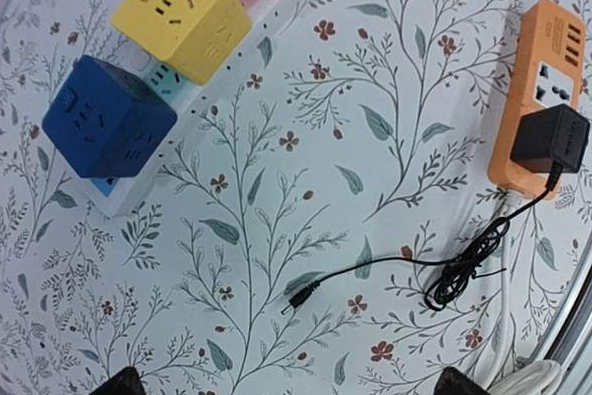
Which of the black plug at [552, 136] or the orange power strip would a wiper moving upward from the image's bottom border reach sooner? Return JSON.
=> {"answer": "the black plug"}
In image coordinates where y increases downward, which object has the smaller y value: the orange power strip or the black plug? Return JSON.
=> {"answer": "the orange power strip"}
Scanning the gripper left-to-right across the camera view, does it line up with the black plug before or after crossing where it is now? Return JSON.
=> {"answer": "after"}
